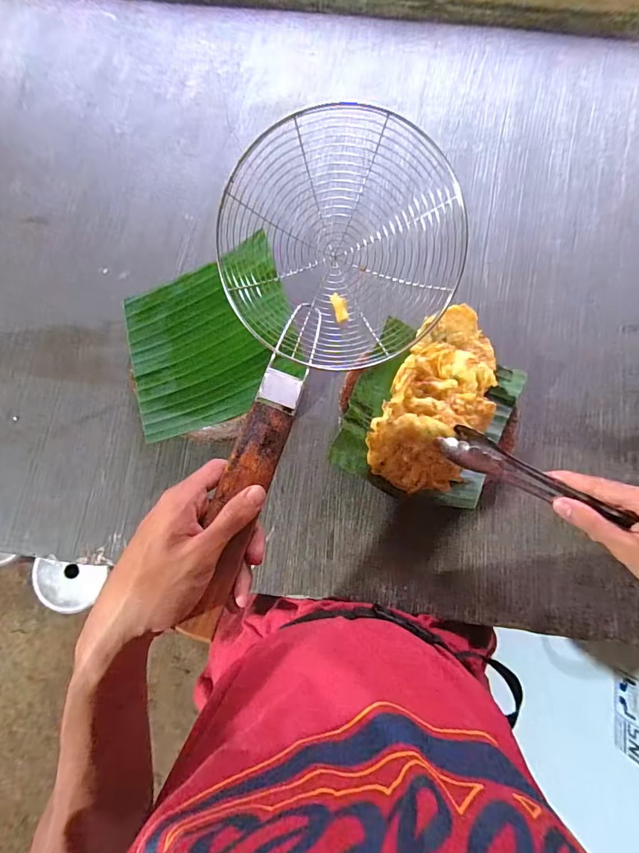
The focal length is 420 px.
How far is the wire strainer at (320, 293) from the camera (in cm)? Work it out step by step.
Endpoints: (260, 135), (211, 637)
Physical span: about 41.3 cm
Apparent span = sqrt((260 - 211)^2 + (637 - 135)^2) = 504 px
Depth = focal length * physical span / apparent span = 420 * 41.3 / 504 = 34.4 cm
